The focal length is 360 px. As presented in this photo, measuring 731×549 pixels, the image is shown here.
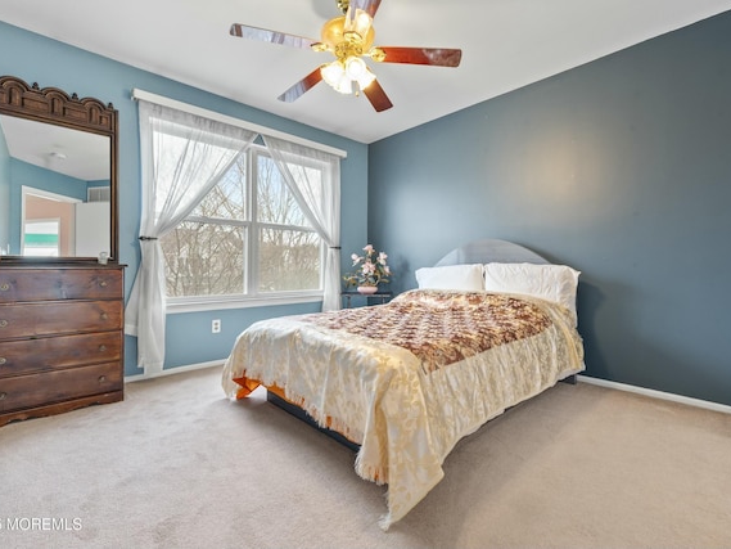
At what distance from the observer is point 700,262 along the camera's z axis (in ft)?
8.15

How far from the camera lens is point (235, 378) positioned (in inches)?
99.3

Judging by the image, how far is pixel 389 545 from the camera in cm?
127

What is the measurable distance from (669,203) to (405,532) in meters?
2.82

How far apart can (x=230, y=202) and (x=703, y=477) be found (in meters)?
3.93

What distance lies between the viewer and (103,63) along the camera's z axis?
2836 mm

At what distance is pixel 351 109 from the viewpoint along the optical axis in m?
3.80

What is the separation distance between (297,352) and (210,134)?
2472 millimetres

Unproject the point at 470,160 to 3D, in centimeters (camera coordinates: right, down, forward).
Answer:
(111, -121, 379)

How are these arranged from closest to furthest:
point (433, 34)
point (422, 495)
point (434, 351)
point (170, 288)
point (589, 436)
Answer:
point (422, 495), point (434, 351), point (589, 436), point (433, 34), point (170, 288)

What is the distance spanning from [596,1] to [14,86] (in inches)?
151

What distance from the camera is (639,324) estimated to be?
2759 millimetres

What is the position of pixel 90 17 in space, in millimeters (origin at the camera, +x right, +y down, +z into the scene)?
(-1841, -1722, 2412)

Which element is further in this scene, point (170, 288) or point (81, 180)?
point (170, 288)

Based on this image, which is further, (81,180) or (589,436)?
(81,180)

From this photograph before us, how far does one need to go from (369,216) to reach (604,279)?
2.88 metres

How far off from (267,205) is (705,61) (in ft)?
12.4

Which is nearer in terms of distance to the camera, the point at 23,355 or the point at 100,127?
the point at 23,355

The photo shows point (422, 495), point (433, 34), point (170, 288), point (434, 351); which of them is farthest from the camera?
point (170, 288)

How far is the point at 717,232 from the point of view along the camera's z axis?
242 centimetres

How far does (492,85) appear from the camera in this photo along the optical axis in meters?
3.32

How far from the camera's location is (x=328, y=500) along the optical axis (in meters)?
1.51

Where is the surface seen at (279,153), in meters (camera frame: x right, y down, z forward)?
(-0.93, -1.31, 3.90)
